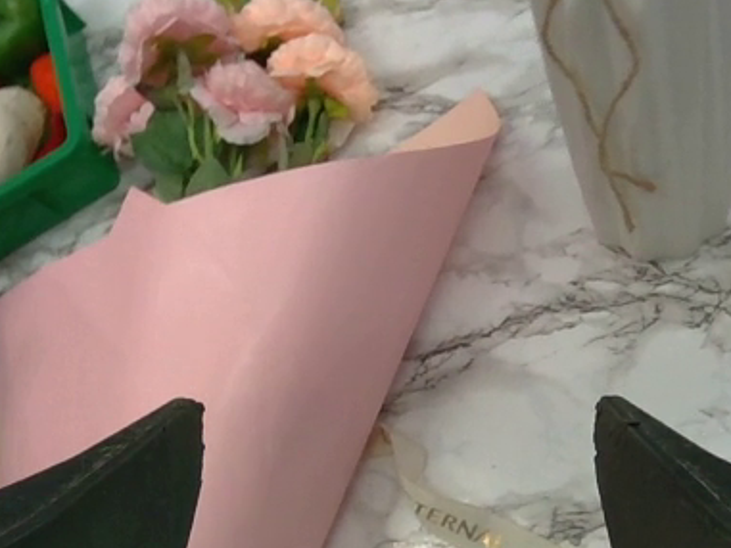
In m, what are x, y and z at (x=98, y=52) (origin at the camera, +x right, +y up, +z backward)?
(-0.233, 0.194, -0.690)

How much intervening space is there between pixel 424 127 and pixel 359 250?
6.37 inches

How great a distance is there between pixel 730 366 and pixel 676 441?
0.294 metres

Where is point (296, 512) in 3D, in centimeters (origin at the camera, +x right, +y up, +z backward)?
(-3.5, -12.3, -38.5)

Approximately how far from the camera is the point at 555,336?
414mm

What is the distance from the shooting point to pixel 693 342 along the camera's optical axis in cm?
38.2

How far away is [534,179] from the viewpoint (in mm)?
463

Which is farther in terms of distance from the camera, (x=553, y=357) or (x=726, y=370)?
(x=553, y=357)

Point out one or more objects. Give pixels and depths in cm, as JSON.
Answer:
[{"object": "green crate", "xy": [0, 207], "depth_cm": 56.5}]

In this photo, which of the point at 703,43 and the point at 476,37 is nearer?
the point at 703,43

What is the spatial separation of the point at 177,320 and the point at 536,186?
226 mm

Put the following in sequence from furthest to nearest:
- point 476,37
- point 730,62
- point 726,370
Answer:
point 476,37, point 726,370, point 730,62

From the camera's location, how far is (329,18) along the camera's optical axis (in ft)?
1.728

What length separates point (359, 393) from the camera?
39.7 centimetres

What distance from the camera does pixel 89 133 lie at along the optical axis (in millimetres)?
562

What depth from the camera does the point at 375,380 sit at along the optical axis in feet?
1.324

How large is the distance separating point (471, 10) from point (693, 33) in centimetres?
30.2

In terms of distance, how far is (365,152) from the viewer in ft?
1.715
